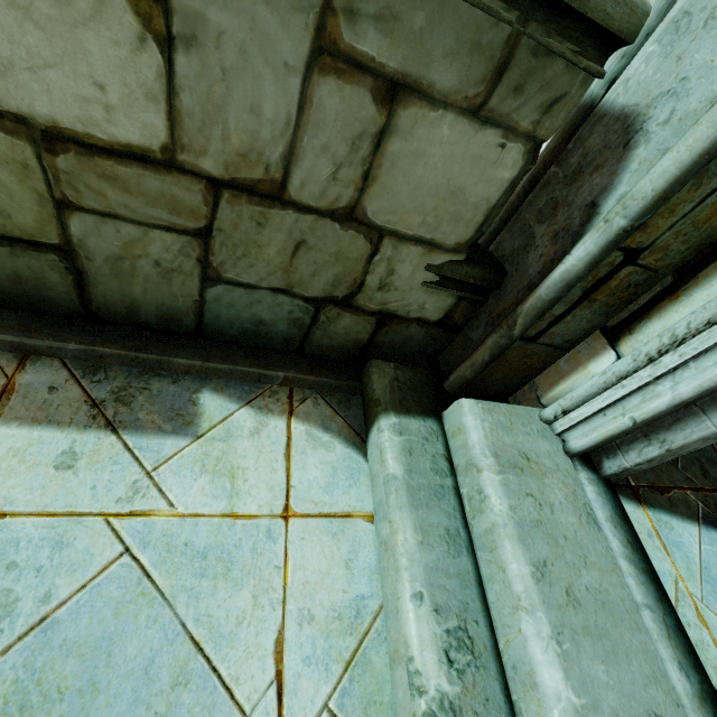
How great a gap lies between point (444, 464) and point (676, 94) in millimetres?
1394

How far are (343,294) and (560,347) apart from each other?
99cm

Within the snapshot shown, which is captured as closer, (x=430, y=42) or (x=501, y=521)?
(x=430, y=42)

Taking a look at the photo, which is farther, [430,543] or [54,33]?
[430,543]

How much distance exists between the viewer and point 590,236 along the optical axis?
1.15m

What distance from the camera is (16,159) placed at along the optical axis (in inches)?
39.9

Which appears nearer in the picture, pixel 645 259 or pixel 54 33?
pixel 54 33

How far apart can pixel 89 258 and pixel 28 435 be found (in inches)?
25.9

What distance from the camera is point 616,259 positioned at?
1203 mm

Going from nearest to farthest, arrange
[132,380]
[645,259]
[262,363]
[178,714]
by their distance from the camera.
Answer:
[178,714]
[645,259]
[132,380]
[262,363]

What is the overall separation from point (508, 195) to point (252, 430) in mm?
1357

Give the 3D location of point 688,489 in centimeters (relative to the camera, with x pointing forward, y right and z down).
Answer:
(183, 169, 67)

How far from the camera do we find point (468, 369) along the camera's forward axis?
165 cm

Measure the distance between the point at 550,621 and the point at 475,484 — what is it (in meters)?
0.44

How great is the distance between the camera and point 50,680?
3.12ft

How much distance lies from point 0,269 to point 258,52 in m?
1.20

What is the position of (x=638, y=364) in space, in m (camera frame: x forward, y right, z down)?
(1.26, 0.98, 0.02)

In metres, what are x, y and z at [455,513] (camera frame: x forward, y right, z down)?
(1.40, 0.38, 0.60)

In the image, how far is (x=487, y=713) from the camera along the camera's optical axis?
1049mm

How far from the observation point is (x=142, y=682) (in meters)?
1.01

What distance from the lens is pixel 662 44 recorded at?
106 centimetres

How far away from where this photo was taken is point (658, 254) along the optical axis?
3.94ft

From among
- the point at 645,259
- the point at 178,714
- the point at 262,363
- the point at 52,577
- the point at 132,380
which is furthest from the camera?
the point at 262,363
